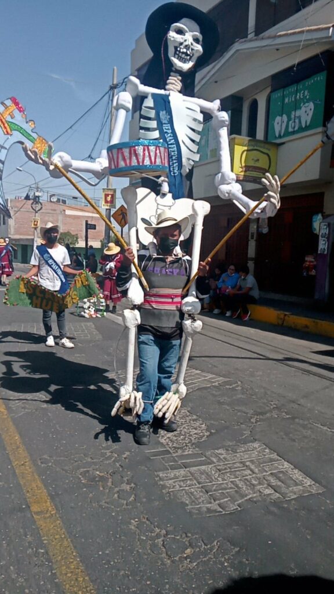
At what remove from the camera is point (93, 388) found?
526 cm

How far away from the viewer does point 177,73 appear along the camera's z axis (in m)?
5.46

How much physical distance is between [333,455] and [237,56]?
1329 centimetres

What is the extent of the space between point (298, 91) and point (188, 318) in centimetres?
1072

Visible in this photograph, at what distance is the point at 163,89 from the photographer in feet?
18.0

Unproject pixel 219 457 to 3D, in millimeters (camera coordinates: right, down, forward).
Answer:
(411, 1255, 3629)

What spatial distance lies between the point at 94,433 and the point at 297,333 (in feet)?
23.1

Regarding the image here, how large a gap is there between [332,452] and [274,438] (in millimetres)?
481

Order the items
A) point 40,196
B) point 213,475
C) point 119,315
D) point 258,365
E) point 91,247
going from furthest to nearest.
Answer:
point 40,196 > point 91,247 > point 119,315 > point 258,365 > point 213,475

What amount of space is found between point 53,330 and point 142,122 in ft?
15.4

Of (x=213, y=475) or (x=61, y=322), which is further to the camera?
(x=61, y=322)

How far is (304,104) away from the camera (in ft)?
40.7

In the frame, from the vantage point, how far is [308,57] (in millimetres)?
12039

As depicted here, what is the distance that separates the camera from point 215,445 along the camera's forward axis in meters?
3.85

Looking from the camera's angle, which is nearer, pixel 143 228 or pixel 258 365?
pixel 143 228

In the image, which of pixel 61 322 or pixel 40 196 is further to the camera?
pixel 40 196

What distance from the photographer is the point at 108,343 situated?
771 cm

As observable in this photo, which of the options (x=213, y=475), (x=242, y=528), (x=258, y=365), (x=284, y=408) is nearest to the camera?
(x=242, y=528)

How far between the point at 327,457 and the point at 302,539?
3.80 feet

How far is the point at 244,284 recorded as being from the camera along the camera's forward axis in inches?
471

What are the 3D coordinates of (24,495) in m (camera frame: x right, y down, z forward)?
(-0.93, 1.29, 3.01)

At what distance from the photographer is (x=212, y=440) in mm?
3945

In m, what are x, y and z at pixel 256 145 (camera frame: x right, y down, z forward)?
(2.35, -3.98, 12.23)
